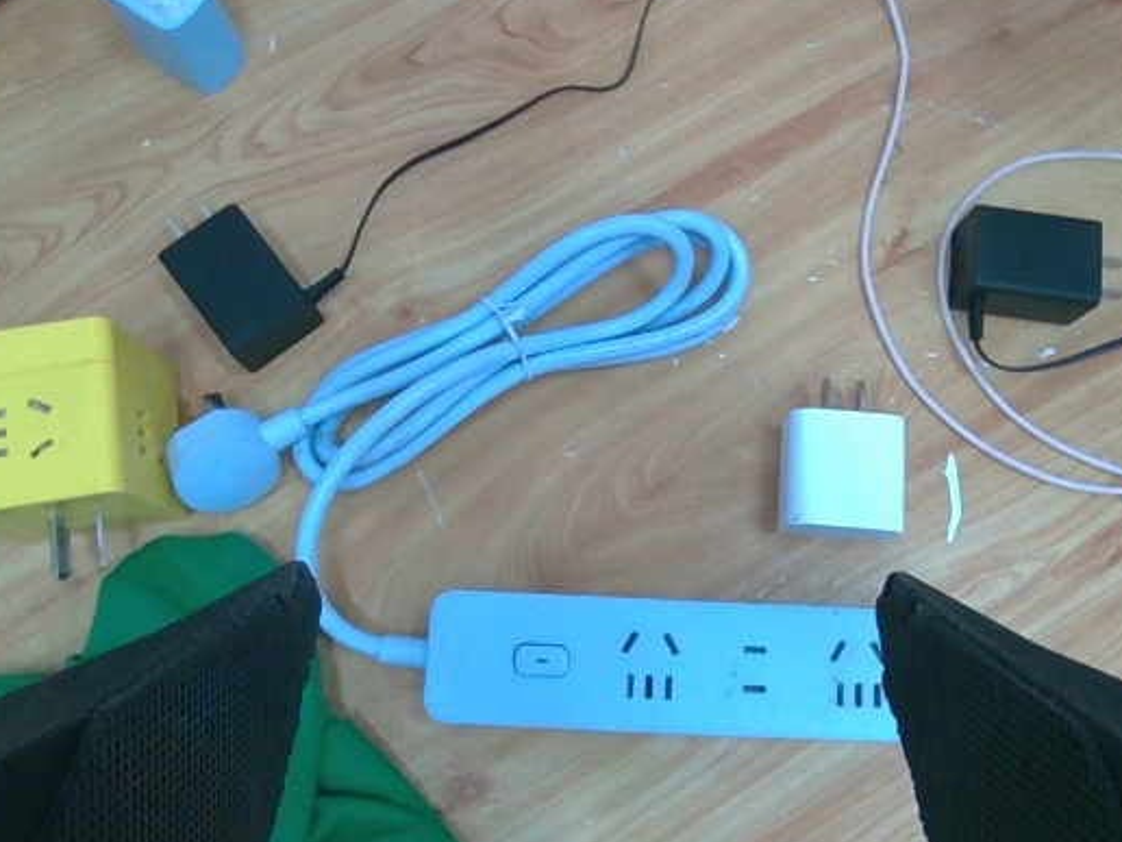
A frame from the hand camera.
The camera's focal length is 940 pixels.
To make the centring error on the yellow cube adapter at <53, 394> worse, should the camera be rotated left or right?
Right.

Someone behind the camera has a finger on the black adapter at <238, 283>. Should I tell them to slide it right or left to reach the yellow cube adapter at <53, 394>?
Left.

Using clock directions with 12 straight ahead, is the black adapter at <238, 283> nearer 9 o'clock or 3 o'clock for someone in front of the camera facing it?
3 o'clock.

